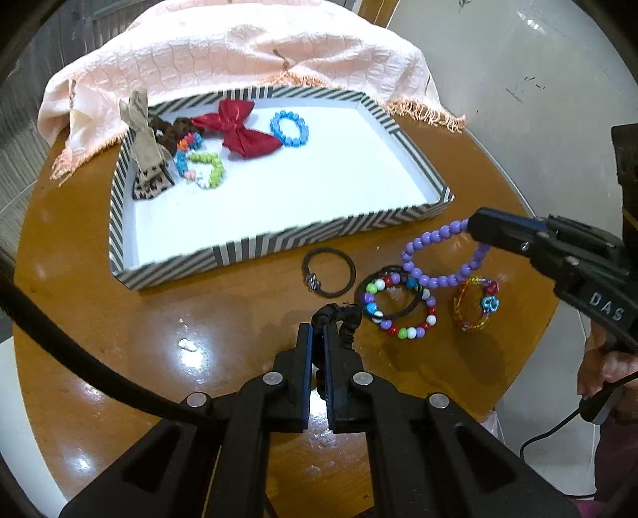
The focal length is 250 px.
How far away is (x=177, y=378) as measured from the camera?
5.58 inches

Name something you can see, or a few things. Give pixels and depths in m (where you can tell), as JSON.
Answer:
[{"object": "striped tray", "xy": [278, 243], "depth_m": 0.180}, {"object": "black scrunchie", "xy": [339, 319]}, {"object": "purple bead bracelet", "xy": [442, 255]}]

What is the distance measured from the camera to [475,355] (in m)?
0.207

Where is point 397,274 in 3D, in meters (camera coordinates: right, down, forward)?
(0.071, 0.006, 0.215)

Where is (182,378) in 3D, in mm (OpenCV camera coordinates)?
(-98, 80, 143)

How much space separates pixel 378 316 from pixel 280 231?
10.2cm

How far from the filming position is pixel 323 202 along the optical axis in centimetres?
23.3

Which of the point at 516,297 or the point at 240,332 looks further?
the point at 516,297

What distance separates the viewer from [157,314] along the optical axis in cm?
15.6

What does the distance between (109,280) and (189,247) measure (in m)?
0.083

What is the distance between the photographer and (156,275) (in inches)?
5.76

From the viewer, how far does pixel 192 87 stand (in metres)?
0.271

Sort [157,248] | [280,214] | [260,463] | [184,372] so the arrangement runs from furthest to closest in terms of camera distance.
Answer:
[280,214], [157,248], [184,372], [260,463]

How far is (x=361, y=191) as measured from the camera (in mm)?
252

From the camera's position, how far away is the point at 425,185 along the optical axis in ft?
0.890

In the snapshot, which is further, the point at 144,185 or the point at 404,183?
the point at 404,183

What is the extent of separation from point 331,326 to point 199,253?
0.098 meters

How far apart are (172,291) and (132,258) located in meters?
0.047
